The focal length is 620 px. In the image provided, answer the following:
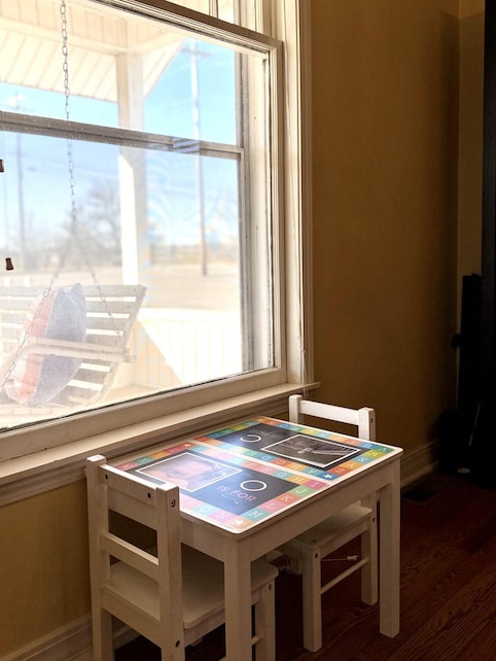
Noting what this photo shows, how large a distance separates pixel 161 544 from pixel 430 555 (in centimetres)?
142

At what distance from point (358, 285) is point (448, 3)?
1644mm

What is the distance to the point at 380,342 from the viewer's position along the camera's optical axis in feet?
9.64

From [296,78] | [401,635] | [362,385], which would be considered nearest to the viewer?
[401,635]

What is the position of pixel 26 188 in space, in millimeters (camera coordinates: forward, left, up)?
(1821, 664, 424)

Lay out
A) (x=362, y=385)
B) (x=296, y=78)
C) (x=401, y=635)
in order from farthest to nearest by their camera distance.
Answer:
1. (x=362, y=385)
2. (x=296, y=78)
3. (x=401, y=635)

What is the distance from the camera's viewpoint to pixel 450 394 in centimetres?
353

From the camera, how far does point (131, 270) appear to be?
2.18m

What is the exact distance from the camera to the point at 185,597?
1.54m

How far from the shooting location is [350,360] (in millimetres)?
2768

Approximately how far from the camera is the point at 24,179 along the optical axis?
1.79 metres

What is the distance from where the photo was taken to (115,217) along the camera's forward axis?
2169 mm

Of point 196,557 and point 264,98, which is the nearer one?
point 196,557

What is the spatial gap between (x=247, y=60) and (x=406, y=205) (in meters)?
1.11

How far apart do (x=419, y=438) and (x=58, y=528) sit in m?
2.09

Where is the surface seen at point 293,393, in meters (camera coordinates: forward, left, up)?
(2.44, -0.17, -0.24)

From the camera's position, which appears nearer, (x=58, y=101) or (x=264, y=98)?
(x=58, y=101)

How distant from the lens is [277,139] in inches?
92.7

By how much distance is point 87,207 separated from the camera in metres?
2.08

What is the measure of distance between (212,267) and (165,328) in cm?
34

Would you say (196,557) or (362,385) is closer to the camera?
(196,557)

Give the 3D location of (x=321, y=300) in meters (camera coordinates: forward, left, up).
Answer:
(2.58, -0.30, 0.13)

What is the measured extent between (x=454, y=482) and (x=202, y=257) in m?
1.76
